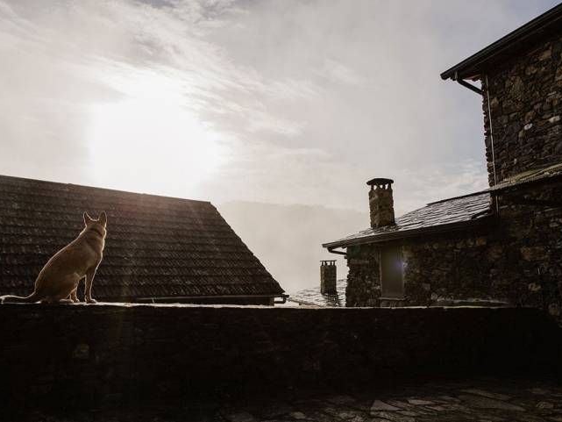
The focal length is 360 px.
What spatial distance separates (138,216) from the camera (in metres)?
12.0

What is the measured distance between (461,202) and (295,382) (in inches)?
382

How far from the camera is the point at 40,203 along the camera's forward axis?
34.8 feet

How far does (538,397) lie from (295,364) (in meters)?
2.82

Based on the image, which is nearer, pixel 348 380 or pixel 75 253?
pixel 75 253

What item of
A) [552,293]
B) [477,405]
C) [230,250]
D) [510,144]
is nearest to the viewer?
[477,405]

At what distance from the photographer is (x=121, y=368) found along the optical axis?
3.41 metres

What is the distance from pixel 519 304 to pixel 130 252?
9.45m

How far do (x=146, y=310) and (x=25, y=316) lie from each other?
98 cm

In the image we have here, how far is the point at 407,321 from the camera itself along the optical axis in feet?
16.6

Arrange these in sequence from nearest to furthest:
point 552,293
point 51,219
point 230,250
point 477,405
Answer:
1. point 477,405
2. point 552,293
3. point 51,219
4. point 230,250

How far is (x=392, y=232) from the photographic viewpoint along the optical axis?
10410 mm

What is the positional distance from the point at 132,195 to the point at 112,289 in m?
5.14

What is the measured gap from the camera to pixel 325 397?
3.90 meters

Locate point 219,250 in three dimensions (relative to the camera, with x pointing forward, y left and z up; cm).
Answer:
(1185, 199, -128)

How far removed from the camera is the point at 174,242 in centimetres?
1142

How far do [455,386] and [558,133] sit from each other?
5.47 metres

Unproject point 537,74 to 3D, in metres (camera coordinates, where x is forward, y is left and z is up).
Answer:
(7.50, -5.32, 2.83)

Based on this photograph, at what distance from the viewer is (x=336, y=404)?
12.2 feet

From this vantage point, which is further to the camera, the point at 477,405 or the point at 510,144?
the point at 510,144

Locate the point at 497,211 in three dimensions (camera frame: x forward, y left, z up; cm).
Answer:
(809, -484, -2)

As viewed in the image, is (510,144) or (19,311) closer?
(19,311)

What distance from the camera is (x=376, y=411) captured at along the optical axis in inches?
139
